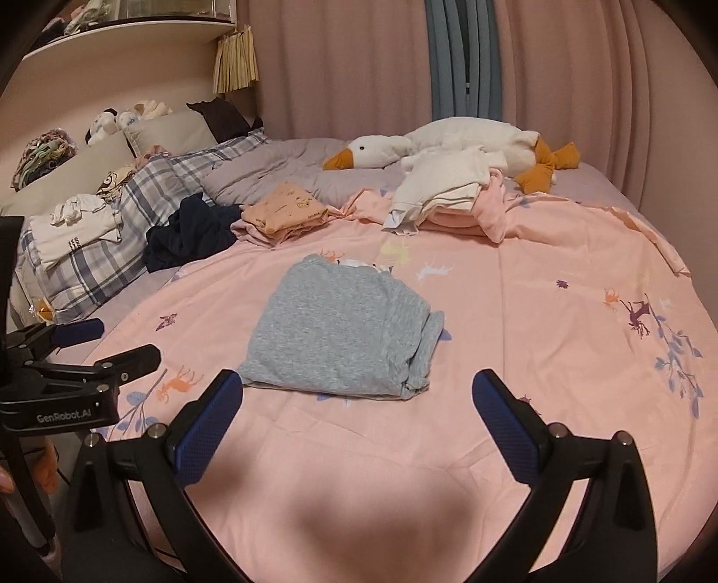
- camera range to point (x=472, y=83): 940 millimeters
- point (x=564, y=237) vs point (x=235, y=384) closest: point (x=235, y=384)
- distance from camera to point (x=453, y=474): 219 millimeters
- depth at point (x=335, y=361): 312 millimeters
